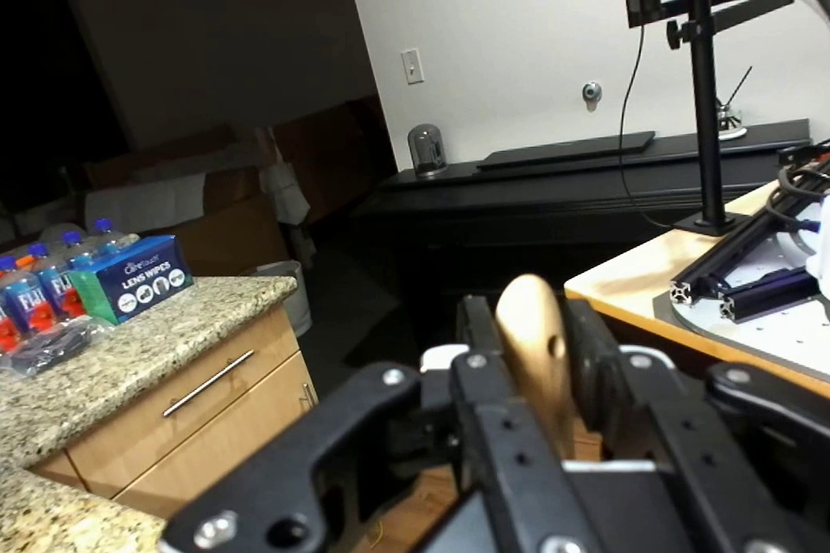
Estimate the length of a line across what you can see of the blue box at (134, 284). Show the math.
Actual size ≈ 12.3 cm
Edges: (119, 252), (146, 309)
Size in the image = √((146 - 119)² + (309 - 252)²) = 63 px
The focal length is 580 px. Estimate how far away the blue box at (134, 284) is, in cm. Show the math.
Distance = focal length · actual size / size in the image = 580 · 12.3 / 63 = 113.2 cm
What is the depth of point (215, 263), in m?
2.919
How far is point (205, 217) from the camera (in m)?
2.888
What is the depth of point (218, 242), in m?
2.940
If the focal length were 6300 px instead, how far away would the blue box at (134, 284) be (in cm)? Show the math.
Distance = focal length · actual size / size in the image = 6300 · 12.3 / 63 = 1230.0 cm
